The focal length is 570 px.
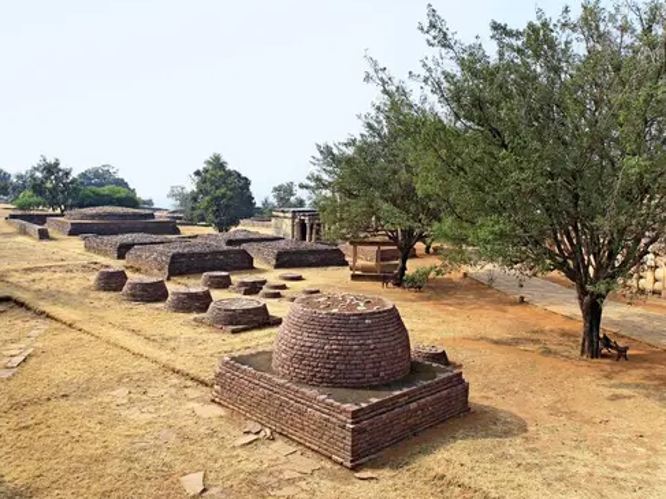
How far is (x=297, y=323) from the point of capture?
25.3ft

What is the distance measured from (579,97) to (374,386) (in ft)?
20.3

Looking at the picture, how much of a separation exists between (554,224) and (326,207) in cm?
1047

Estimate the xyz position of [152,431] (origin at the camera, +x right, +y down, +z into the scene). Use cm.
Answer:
(-231, 233, 733)

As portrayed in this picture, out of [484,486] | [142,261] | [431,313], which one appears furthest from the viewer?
[142,261]

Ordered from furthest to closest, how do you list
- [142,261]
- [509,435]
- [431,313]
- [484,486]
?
[142,261] > [431,313] > [509,435] > [484,486]

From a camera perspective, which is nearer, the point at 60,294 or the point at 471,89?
the point at 471,89

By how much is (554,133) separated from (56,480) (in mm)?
8865

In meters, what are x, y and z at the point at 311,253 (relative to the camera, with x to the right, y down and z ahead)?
(-0.93, 0.17, 24.31)

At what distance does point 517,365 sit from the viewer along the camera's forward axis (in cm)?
1013

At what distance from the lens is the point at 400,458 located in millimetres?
6516

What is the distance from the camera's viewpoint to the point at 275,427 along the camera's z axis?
7300mm

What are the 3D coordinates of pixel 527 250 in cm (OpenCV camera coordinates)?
(345, 2, 997)

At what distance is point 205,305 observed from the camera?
14.7 metres

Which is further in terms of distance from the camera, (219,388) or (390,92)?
(390,92)

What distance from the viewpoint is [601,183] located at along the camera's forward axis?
9320mm

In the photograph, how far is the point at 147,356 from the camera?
34.3 ft

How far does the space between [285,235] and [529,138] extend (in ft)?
86.3

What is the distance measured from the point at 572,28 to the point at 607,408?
21.6ft

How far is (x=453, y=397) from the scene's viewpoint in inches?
303

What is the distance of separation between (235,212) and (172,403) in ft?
113

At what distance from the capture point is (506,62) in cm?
1019

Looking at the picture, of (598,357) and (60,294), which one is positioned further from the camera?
(60,294)
